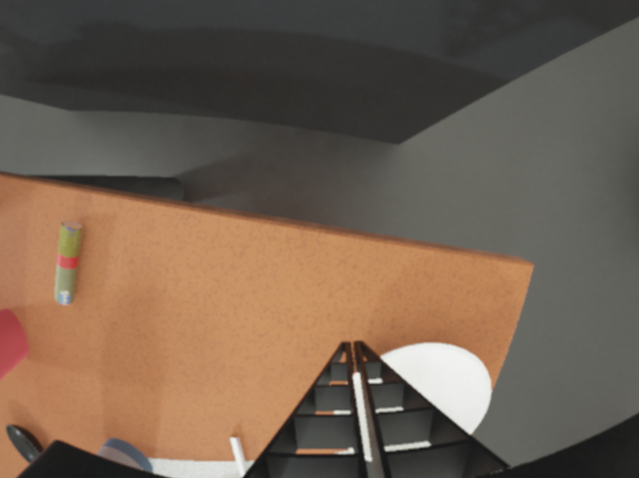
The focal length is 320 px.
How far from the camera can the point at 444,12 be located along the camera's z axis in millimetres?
181

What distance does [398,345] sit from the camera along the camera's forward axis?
0.21m

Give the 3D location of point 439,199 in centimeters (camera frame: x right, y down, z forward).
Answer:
(33.6, -11.0, 85.5)

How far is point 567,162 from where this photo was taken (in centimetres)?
81.7

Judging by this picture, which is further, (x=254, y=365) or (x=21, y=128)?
(x=21, y=128)

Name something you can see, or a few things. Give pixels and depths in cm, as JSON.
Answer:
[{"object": "cup", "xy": [2, 343], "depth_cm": 18.9}, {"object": "hex key", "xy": [239, 454], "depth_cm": 22.4}, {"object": "battery", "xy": [67, 262], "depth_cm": 19.3}]

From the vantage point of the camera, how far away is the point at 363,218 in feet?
2.86

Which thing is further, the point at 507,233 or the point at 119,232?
the point at 507,233

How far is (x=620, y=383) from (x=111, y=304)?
1.90 meters

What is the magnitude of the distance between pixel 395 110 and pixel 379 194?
0.38 meters

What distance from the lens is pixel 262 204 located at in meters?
0.87

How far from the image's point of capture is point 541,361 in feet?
3.07

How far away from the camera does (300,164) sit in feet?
2.80

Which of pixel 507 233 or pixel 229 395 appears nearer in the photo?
pixel 229 395

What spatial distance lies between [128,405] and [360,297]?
9.09 inches

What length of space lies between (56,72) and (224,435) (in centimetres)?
64.4

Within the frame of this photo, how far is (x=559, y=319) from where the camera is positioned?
35.69 inches

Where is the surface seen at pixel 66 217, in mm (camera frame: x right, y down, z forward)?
(-205, -15, 203)
